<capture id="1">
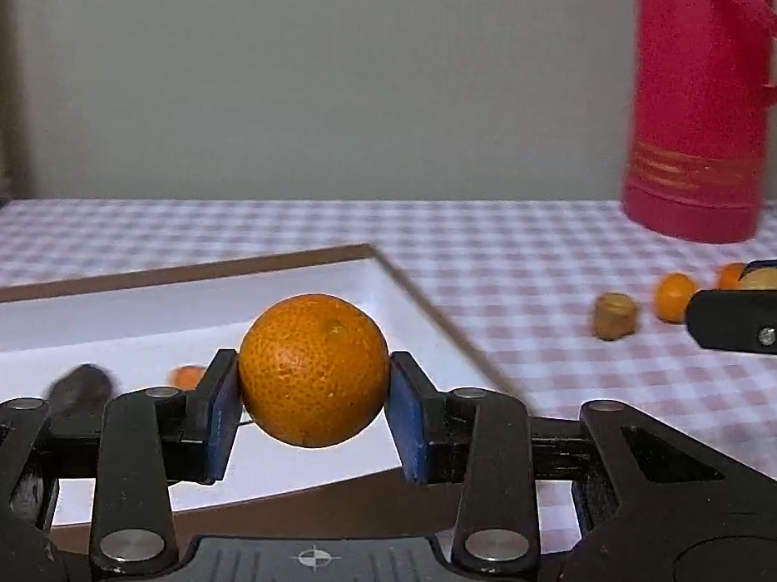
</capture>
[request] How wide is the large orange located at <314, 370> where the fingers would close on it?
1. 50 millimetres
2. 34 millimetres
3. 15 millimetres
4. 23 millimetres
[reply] 2.
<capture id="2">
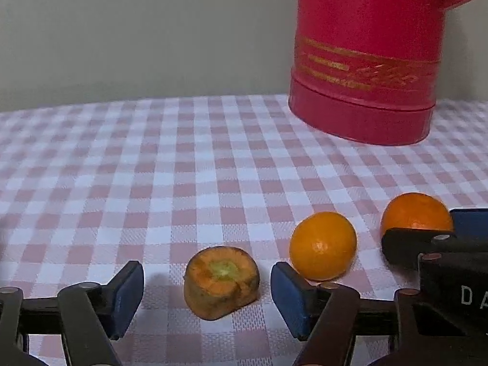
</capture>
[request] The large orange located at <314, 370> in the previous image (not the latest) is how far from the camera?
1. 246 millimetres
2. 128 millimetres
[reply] 2.
